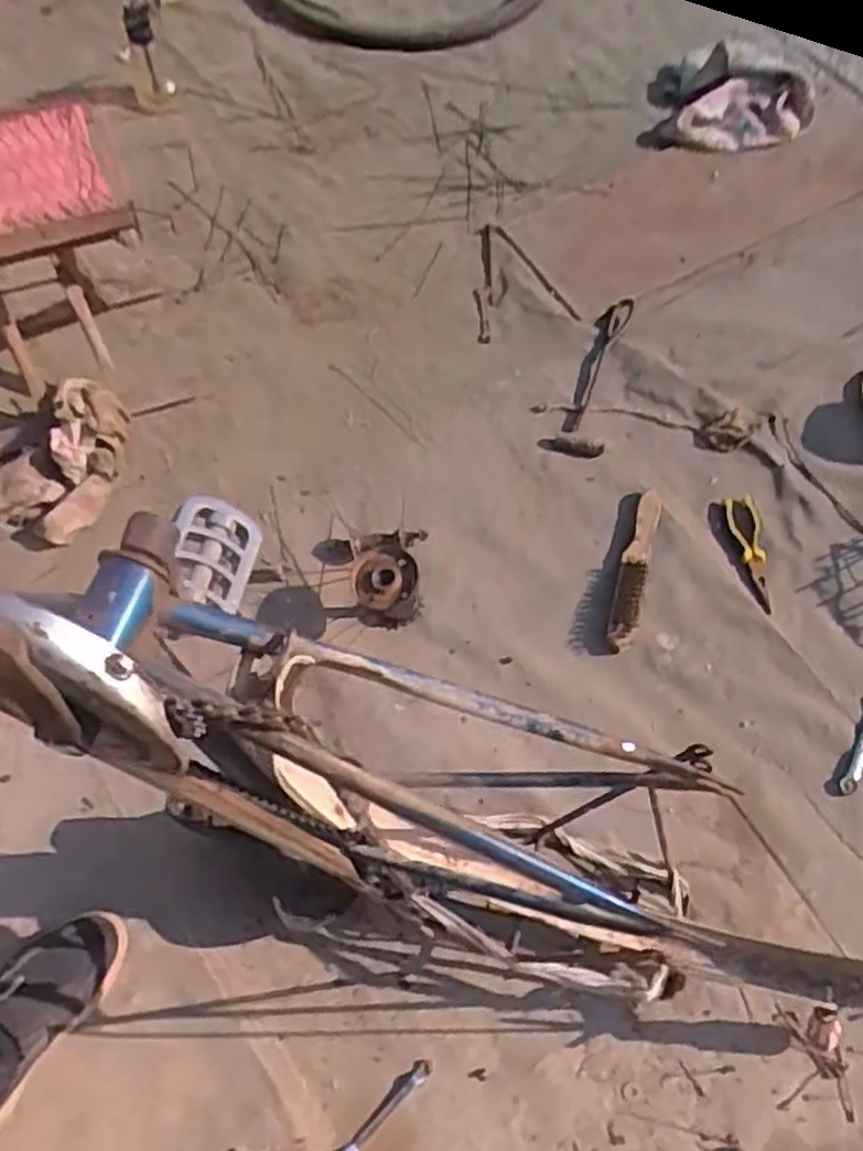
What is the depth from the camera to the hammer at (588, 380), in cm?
126.9
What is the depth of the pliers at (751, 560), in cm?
118.9
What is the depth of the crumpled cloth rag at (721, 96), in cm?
133.9
